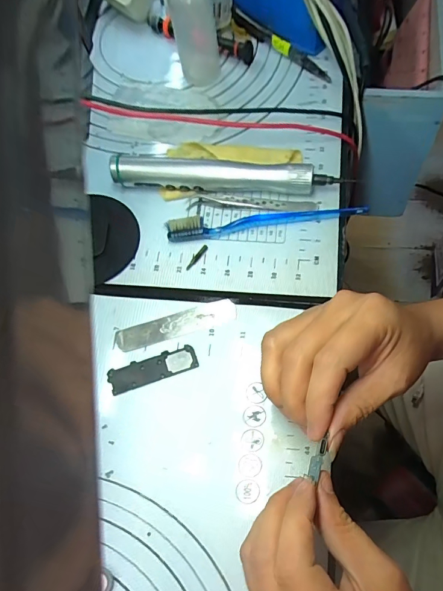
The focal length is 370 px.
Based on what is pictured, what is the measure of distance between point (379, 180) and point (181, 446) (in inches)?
17.14

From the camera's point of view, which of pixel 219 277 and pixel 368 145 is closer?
pixel 219 277

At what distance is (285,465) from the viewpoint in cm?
24.2

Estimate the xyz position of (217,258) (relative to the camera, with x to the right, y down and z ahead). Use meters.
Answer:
(0.000, -0.025, 0.338)

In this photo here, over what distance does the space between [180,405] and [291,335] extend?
0.346 ft

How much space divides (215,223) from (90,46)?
0.245 metres

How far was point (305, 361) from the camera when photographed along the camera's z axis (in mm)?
209

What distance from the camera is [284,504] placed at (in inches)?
6.75

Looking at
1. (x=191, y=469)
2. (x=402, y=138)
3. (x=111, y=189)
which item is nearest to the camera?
(x=191, y=469)

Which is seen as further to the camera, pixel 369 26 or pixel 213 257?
pixel 369 26

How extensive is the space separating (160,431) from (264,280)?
5.80 inches

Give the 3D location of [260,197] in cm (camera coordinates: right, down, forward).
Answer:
(3.8, -7.9, 36.2)

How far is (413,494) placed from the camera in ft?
1.549

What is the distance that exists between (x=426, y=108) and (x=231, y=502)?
1.471 ft

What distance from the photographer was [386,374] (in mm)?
212

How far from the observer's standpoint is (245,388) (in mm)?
275

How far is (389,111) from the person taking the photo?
0.446 metres

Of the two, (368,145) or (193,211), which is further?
(368,145)

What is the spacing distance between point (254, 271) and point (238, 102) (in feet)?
0.638

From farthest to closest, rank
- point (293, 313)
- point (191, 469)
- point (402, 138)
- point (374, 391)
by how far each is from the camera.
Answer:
point (402, 138)
point (293, 313)
point (191, 469)
point (374, 391)

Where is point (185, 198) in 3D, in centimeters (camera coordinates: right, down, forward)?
(-2.8, -7.6, 36.6)

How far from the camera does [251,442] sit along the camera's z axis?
25.4cm

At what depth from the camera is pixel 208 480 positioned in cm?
24.4
